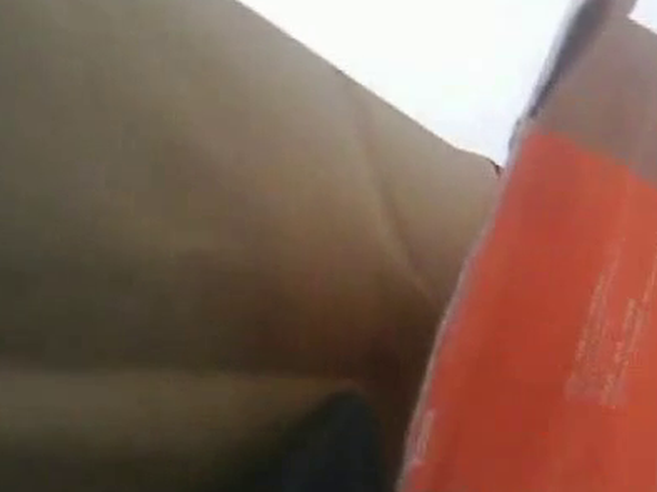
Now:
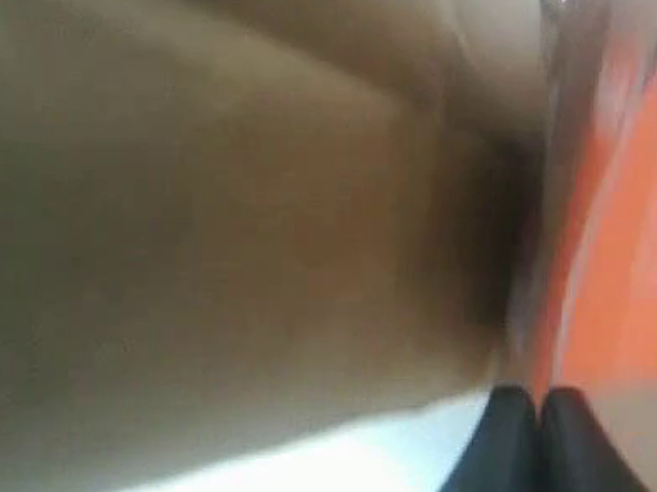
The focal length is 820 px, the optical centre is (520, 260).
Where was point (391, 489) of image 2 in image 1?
out of view
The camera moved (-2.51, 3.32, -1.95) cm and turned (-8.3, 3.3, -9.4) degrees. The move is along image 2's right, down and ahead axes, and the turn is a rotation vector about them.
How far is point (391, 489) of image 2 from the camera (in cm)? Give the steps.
In image 1: out of view, so can't triangulate
Depth by eye ≈ 32.0 cm
